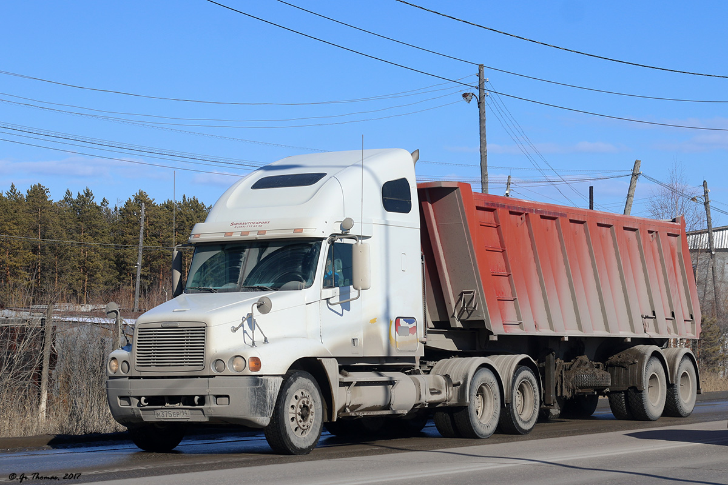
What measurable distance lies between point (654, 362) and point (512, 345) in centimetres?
369

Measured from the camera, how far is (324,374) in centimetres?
1088

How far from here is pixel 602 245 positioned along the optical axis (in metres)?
15.9

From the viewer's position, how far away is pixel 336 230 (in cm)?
1128

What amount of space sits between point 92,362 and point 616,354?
944cm

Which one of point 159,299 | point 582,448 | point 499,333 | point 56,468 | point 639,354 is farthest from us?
point 159,299

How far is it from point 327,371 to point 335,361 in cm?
22

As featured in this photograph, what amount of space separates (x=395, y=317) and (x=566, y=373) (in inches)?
191

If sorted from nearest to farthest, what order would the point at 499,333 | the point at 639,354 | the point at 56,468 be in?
the point at 56,468
the point at 499,333
the point at 639,354

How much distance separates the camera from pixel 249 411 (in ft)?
32.2

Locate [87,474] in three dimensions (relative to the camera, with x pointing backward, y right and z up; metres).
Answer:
(-8.99, -2.82, -2.37)

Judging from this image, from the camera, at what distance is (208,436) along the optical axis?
14039mm

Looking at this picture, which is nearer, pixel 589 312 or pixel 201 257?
pixel 201 257

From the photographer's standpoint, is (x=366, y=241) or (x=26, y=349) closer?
(x=366, y=241)

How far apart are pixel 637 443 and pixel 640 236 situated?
6077mm

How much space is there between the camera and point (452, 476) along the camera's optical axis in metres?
8.59

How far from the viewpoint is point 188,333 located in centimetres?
1014

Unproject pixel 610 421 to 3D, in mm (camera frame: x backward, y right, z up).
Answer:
(-16375, 4585, -3333)

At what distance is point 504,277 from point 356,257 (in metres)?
3.65

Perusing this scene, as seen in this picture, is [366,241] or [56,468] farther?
[366,241]

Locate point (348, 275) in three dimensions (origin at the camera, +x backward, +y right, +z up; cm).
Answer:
(-1134, -20, -43)

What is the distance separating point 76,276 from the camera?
220ft

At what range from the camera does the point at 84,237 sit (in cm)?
7669
